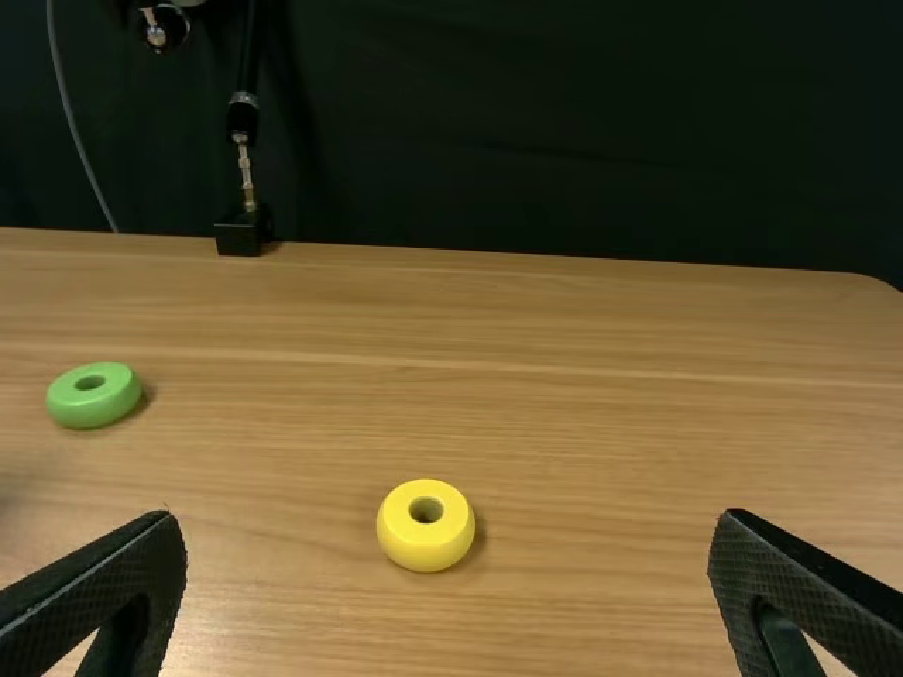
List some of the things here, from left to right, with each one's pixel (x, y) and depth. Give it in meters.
green ring: [93, 395]; 0.338 m
yellow ring: [425, 525]; 0.262 m

